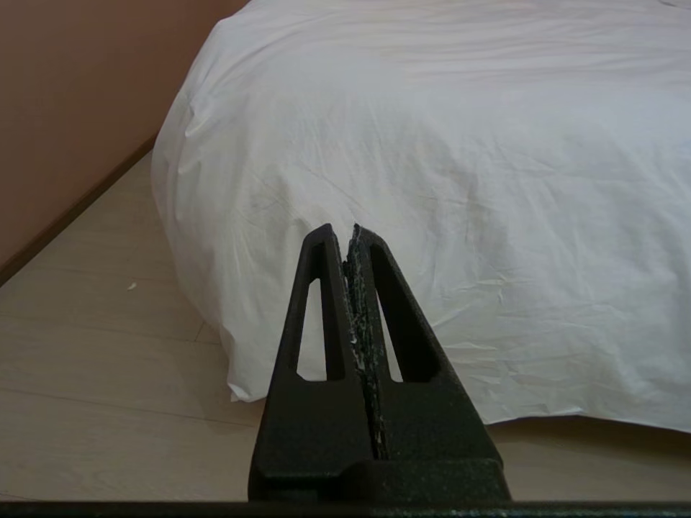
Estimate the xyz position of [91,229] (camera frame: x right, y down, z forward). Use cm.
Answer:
(-76.8, -8.8, 134.8)

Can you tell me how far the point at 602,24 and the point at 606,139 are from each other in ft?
2.435

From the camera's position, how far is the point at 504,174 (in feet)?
1.943

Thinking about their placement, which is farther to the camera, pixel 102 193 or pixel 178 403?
pixel 102 193

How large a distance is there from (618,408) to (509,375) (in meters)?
0.181

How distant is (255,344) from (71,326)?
0.635m

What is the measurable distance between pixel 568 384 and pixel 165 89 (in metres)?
1.895

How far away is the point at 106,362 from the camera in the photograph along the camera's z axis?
943 mm

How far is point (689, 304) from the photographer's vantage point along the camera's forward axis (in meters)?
0.609

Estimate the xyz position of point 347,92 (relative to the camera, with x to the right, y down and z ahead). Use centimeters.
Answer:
(0.1, -22.2, 62.0)

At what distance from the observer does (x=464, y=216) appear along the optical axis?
1.958 feet

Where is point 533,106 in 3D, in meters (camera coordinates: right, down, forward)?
(0.241, -0.197, 0.617)

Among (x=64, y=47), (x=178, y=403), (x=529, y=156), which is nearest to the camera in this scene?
(x=529, y=156)

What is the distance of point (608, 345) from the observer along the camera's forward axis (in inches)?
24.41

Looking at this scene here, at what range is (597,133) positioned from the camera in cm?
59.7

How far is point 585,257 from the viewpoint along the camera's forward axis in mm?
595

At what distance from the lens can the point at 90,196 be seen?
4.804ft

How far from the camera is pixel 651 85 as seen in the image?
2.197 feet

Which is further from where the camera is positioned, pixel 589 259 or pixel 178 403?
pixel 178 403

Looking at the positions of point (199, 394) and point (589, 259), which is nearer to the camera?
point (589, 259)

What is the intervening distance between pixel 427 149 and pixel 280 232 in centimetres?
21.4

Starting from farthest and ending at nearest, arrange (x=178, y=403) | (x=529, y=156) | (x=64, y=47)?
(x=64, y=47), (x=178, y=403), (x=529, y=156)

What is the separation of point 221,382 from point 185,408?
86 millimetres
